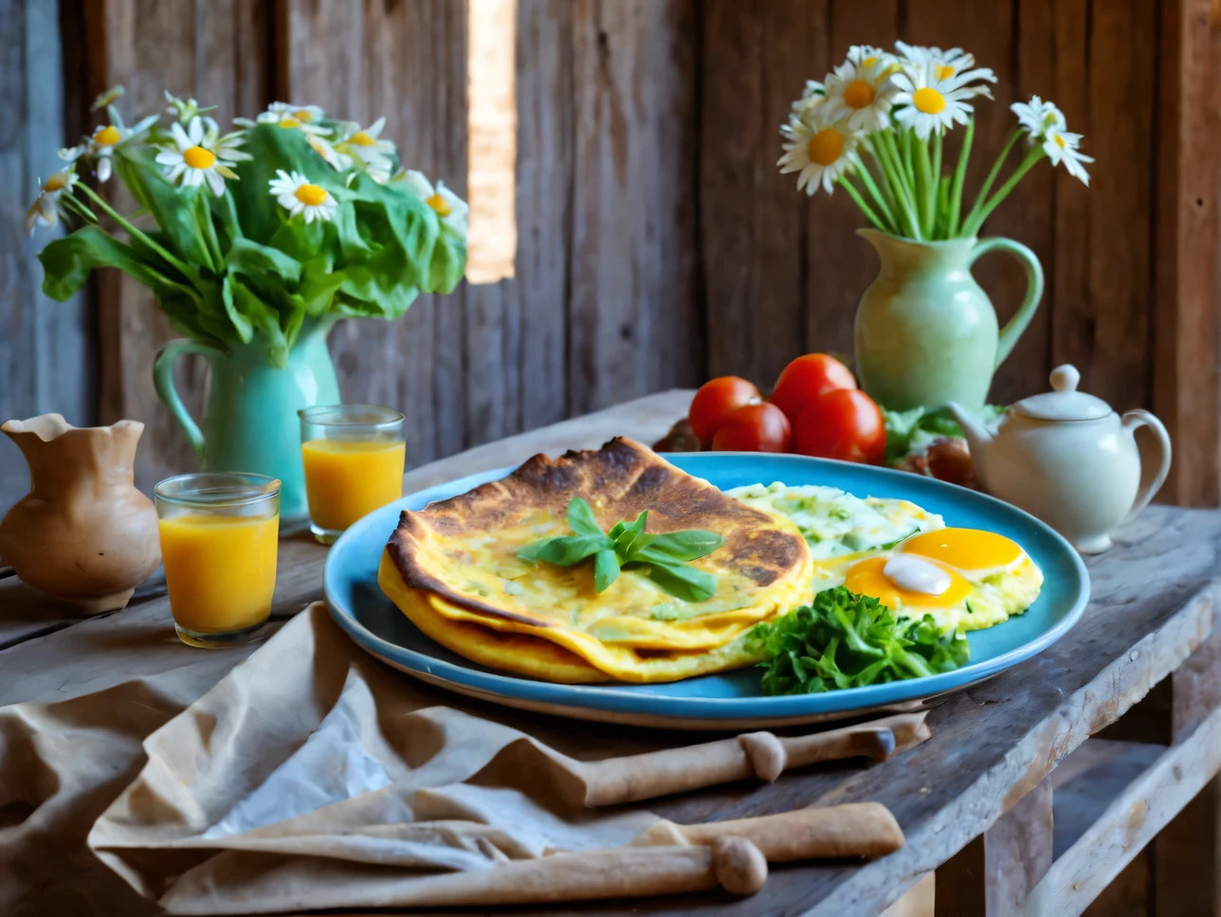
Please report the distance between the lens and the white teapot. Report lengths in inches.
About 35.8 inches.

From the white teapot at (1067, 461), how far is the daisy bouquet at (253, 220) in inches?
Approximately 17.0 inches.

Give me the longest visible dimension of the white teapot. Report lengths in inches.
4.4 inches.

Which would need a longer box to fit in, the blue ceramic plate or the daisy bouquet at (253, 220)?
Looks like the blue ceramic plate.

What's the real length of the omelette at (565, 602), longest dimension in inches?
It's about 7.1 inches long.

If you measured from the camera, would the omelette at (565, 602) or the daisy bouquet at (253, 220) be closer?
Should be the omelette.

